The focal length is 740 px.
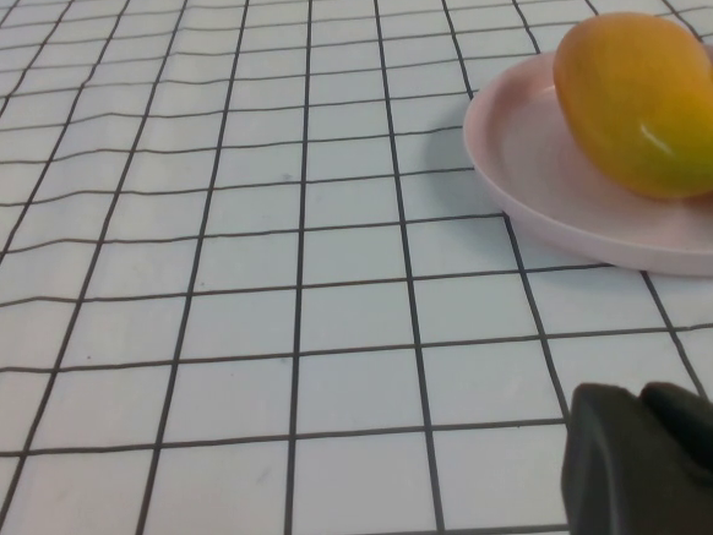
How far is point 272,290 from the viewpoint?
0.320 meters

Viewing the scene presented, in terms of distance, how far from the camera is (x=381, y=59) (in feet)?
1.558

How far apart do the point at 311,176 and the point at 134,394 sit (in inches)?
5.97

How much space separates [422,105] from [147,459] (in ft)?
0.844

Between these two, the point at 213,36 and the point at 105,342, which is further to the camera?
the point at 213,36

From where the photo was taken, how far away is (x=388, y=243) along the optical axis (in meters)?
0.337

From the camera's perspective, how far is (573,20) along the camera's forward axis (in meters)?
0.494

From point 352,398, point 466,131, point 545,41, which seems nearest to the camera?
point 352,398

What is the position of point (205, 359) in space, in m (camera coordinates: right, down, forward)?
(-0.060, 0.037, 0.292)

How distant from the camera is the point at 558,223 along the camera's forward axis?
0.301 metres

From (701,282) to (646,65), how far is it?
0.096 meters

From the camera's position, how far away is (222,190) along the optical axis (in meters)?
0.380

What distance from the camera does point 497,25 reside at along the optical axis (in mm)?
498

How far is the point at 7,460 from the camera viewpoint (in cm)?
26.3

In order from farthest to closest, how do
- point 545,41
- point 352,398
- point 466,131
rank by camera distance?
point 545,41, point 466,131, point 352,398

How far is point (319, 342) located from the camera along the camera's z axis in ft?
0.965

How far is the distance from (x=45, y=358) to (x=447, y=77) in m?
0.279

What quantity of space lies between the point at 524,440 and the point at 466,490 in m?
0.028

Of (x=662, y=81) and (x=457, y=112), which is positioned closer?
(x=662, y=81)

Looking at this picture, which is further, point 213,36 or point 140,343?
point 213,36

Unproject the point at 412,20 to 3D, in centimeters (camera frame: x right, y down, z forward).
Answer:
(3.8, -17.0, 51.4)

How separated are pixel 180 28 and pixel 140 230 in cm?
23.4

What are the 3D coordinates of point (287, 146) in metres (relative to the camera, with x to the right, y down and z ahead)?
(-0.038, -0.067, 0.406)
